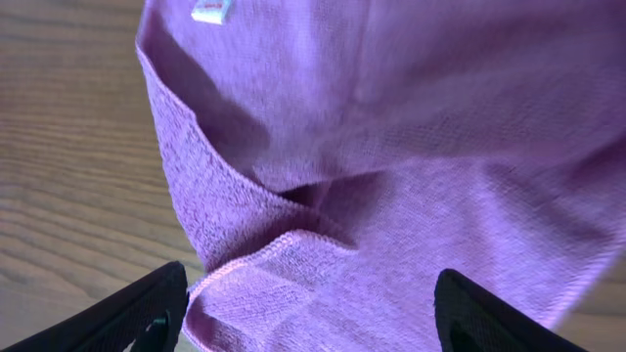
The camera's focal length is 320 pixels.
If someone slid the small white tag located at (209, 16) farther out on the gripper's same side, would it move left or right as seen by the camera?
left
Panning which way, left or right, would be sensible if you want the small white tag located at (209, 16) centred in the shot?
left
